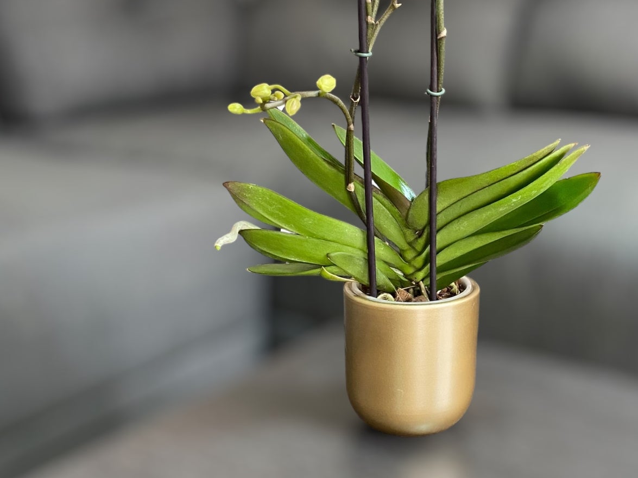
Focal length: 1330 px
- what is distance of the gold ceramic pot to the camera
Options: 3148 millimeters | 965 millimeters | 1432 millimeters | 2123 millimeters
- 965 millimeters
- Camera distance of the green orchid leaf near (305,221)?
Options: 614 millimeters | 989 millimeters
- 989 millimeters
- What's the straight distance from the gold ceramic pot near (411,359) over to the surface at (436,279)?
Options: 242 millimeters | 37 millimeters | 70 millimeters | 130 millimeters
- 70 millimeters
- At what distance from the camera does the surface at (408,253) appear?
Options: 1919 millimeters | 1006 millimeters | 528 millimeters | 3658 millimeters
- 1006 millimeters
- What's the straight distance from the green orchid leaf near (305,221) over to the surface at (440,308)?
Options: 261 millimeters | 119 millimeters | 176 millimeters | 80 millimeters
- 119 millimeters
